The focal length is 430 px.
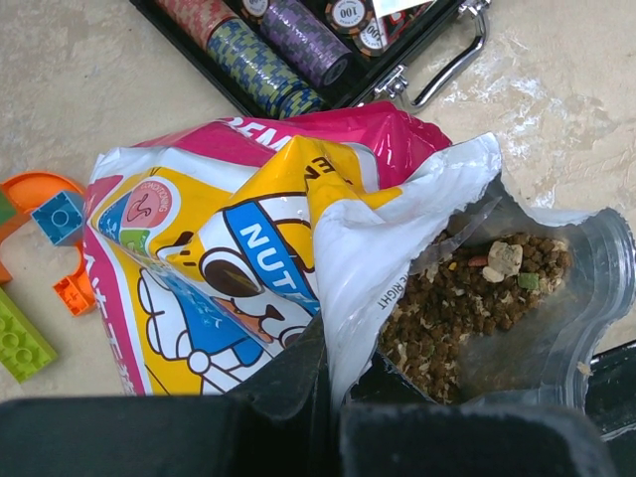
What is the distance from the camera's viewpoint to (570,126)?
35.1 cm

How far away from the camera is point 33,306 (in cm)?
38.8

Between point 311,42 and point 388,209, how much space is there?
0.254m

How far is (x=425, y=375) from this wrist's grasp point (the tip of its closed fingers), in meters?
0.123

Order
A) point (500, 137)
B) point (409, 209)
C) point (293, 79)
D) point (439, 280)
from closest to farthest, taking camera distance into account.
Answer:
point (409, 209), point (439, 280), point (293, 79), point (500, 137)

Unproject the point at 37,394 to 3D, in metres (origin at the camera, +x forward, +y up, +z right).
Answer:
(0.385, -0.132, -0.236)

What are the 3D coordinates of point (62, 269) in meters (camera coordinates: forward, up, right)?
(0.386, -0.027, -0.216)

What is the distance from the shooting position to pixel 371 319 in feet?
0.303

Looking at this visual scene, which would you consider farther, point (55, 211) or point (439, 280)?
point (55, 211)

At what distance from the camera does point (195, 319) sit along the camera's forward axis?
0.507 ft

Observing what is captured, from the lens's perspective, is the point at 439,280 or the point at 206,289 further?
the point at 439,280

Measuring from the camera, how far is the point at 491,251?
0.801 ft

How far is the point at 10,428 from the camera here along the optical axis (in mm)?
35

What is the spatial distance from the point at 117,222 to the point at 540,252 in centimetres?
21.5

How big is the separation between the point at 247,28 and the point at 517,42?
0.231 meters

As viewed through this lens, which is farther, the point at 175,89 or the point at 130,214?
the point at 175,89

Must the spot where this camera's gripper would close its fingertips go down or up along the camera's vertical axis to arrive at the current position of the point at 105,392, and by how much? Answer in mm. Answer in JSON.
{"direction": "down", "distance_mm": 104}

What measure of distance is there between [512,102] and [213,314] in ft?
1.066

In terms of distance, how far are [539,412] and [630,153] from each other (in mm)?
415

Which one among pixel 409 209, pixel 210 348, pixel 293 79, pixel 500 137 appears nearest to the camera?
pixel 409 209

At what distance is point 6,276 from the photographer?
387 millimetres

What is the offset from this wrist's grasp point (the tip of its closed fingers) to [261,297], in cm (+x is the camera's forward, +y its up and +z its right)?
(-1.3, 0.7, -2.6)

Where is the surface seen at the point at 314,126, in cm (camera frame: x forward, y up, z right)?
(17.8, 4.6, -0.1)

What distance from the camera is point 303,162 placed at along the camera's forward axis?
0.137m

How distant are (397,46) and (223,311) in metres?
0.269

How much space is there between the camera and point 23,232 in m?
0.391

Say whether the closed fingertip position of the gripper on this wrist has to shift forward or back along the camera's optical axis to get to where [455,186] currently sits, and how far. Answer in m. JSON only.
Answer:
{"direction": "back", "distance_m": 0.024}
